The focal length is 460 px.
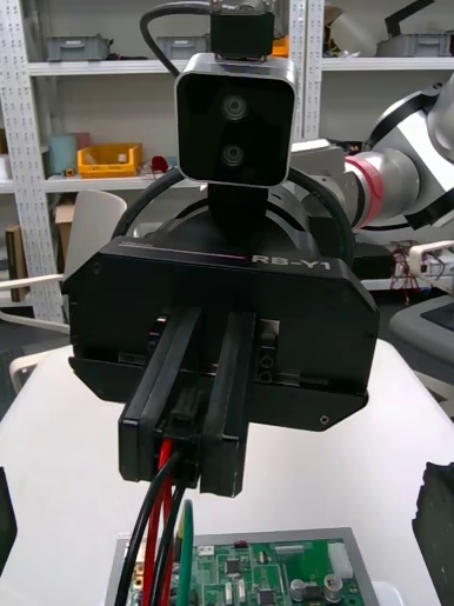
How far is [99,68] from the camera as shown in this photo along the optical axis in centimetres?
231.3

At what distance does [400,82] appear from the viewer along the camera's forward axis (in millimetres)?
2918

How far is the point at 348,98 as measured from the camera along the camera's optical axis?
9.647 feet

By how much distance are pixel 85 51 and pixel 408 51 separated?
1780mm

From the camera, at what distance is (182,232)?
19.8 cm

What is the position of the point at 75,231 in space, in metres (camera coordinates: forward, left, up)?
(1.415, 0.467, 0.223)

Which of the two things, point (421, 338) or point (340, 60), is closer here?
point (421, 338)

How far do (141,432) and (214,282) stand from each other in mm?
65

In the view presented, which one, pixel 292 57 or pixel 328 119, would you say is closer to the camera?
pixel 292 57

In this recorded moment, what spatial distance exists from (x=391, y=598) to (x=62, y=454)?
0.497 metres

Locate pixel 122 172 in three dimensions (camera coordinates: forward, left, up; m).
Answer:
(2.613, 0.599, 0.754)

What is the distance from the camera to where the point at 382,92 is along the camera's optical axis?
293.6cm

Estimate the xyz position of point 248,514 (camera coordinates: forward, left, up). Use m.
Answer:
(0.603, -0.028, -0.269)

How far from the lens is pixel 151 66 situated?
234.1 centimetres

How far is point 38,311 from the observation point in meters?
2.799

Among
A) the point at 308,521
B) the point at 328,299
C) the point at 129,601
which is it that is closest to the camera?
the point at 328,299

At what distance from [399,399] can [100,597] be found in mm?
564

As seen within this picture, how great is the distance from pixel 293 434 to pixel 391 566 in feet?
0.784

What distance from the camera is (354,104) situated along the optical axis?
295.7 cm

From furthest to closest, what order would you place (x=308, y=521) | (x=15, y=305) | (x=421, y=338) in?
1. (x=15, y=305)
2. (x=421, y=338)
3. (x=308, y=521)

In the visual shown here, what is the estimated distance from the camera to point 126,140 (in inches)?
117.95

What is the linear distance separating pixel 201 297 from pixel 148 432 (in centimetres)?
6.4

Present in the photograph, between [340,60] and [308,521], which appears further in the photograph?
[340,60]
